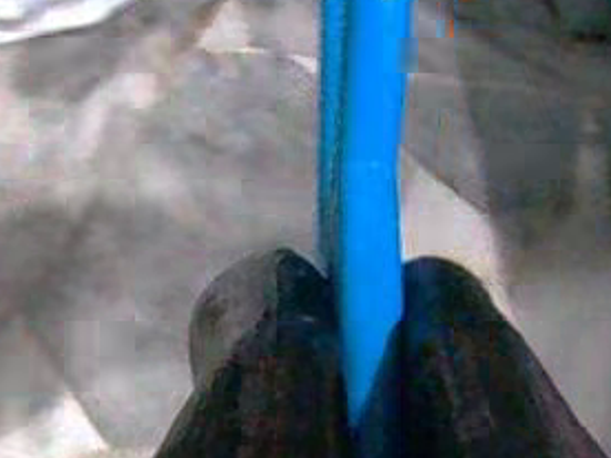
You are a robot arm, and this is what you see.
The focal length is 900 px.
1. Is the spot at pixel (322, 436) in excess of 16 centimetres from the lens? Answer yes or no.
no
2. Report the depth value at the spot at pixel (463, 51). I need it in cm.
around 107.7 centimetres
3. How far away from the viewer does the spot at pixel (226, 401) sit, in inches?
around 2.7 inches
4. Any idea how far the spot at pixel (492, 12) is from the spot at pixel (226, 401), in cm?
around 112.0 centimetres
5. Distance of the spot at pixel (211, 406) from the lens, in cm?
around 6.8 centimetres
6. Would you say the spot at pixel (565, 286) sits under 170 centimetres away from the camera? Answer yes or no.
yes
